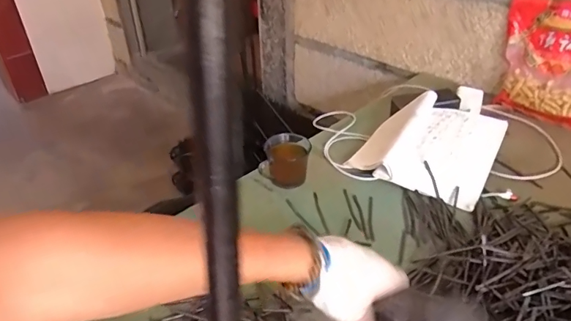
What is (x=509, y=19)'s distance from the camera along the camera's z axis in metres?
0.914

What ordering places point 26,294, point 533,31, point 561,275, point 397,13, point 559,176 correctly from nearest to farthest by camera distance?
point 26,294 → point 561,275 → point 559,176 → point 533,31 → point 397,13

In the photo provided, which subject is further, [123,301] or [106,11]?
[106,11]

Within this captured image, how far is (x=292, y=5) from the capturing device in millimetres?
1352

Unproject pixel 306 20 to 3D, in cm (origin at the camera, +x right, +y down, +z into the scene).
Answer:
(6.5, -43.7, 135.7)

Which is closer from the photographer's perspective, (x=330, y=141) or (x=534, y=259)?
(x=534, y=259)

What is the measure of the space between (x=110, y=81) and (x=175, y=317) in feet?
7.250

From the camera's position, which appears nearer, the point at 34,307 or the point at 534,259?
the point at 34,307

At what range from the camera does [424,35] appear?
41.34 inches

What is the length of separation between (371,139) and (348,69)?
21.85 inches

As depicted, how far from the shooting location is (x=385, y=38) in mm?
1125

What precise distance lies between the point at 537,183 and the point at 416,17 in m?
0.496

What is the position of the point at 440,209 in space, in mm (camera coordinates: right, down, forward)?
(242, 76, 679)

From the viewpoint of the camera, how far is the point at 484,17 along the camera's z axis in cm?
95.8

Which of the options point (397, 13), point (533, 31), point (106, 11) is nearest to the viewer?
point (533, 31)

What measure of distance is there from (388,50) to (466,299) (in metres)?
0.777

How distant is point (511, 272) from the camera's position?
0.523 metres

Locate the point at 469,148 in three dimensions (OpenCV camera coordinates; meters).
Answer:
(0.315, -0.021, 0.745)

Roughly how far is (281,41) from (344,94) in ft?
0.939

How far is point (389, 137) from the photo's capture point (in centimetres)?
77.5

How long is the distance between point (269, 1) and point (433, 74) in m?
0.611

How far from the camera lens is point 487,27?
965mm

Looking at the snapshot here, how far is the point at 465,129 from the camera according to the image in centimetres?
77.1
